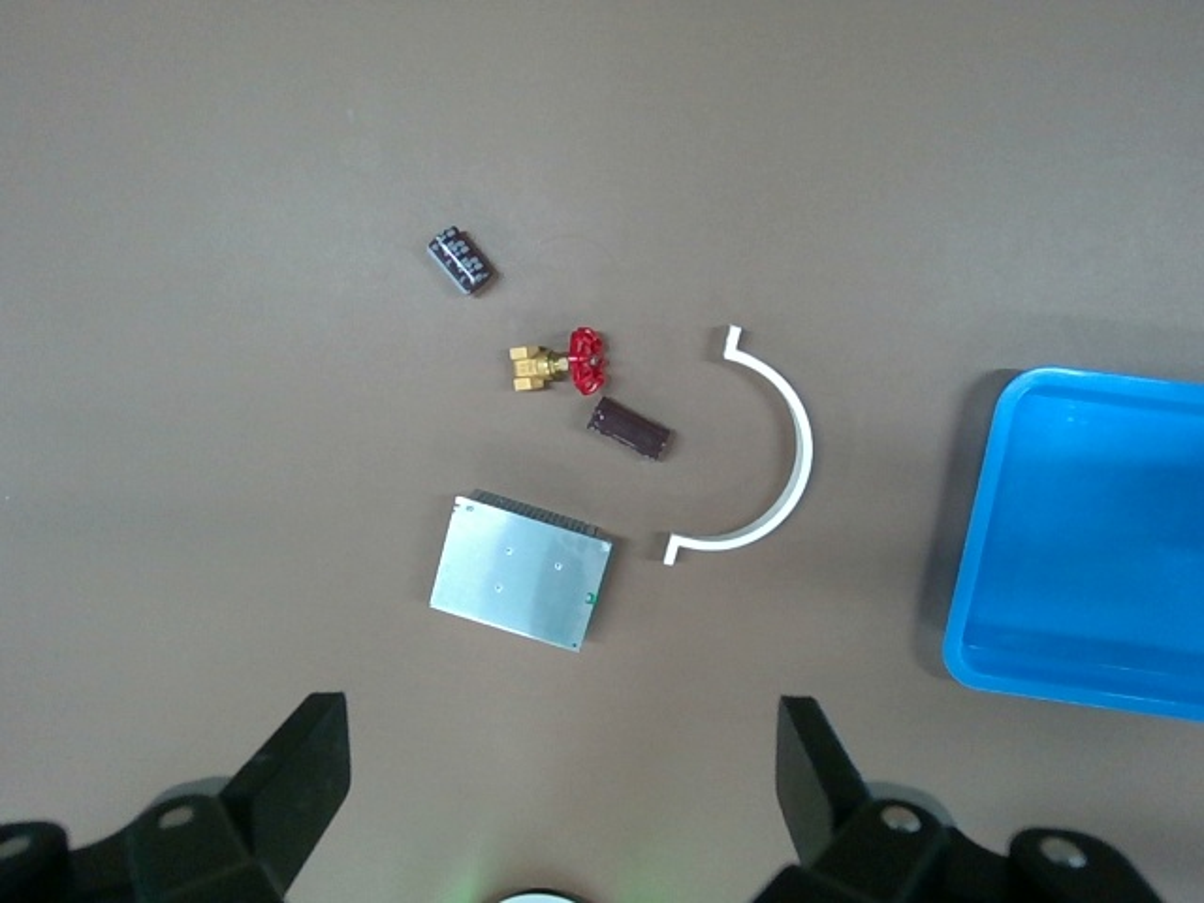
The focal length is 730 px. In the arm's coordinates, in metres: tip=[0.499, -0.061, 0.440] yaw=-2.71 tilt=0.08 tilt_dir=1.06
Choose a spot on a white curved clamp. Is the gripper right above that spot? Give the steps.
White curved clamp: at (804, 446)
Where the gripper would land: (630, 461)
Offset right in the image ~ 0.137 m
Offset up in the image ~ 0.013 m
Image right, in the arm's axes = (cos(yaw), sin(yaw)) = (cos(-2.71), sin(-2.71)) = (-0.908, -0.418)
Image up, in the arm's axes = (-sin(yaw), cos(yaw)) = (0.418, -0.908)
Move = offset right * image right + offset up * image up = 0.137 * (-0.908, -0.418) + 0.013 * (0.418, -0.908) = (-0.119, -0.069) m
New position = tip + move = (0.499, -0.061) + (-0.119, -0.069) = (0.380, -0.130) m
Distance to move = sqrt((-0.119)**2 + (-0.069)**2) = 0.138 m
Lined up (within 0.02 m)? 0.138 >= 0.02, so no
